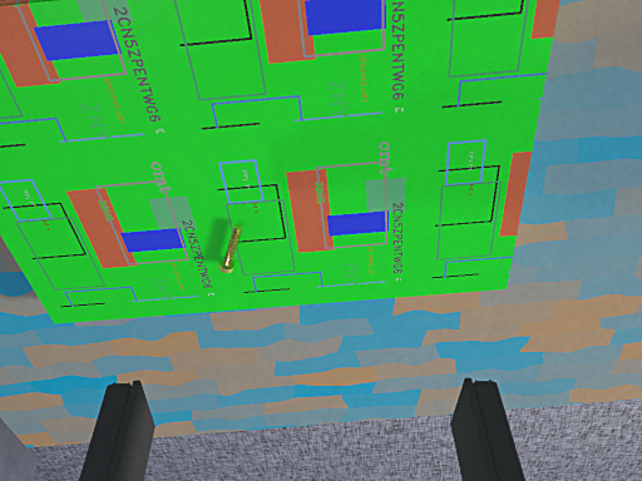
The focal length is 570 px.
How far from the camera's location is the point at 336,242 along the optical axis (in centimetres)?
20.9

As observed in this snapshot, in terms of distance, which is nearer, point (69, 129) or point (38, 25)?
point (38, 25)

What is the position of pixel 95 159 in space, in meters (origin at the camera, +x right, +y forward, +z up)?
(-0.072, 0.183, 0.026)

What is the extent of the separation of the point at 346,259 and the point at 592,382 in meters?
0.163

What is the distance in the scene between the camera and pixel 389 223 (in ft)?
0.667

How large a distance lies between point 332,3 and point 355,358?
0.171 m

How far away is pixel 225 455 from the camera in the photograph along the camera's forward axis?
1599mm

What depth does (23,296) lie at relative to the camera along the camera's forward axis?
24.0cm

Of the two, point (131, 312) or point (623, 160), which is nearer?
point (623, 160)

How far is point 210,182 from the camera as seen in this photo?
0.190 metres

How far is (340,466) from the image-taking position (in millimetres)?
1657

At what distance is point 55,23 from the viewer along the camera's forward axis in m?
0.154

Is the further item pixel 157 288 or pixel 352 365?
pixel 352 365

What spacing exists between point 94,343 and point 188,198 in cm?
10.8

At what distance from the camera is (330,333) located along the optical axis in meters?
0.261

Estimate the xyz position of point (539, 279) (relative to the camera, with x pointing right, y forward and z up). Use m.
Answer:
(0.092, 0.241, -0.017)

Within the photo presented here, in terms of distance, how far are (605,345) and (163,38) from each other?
235mm
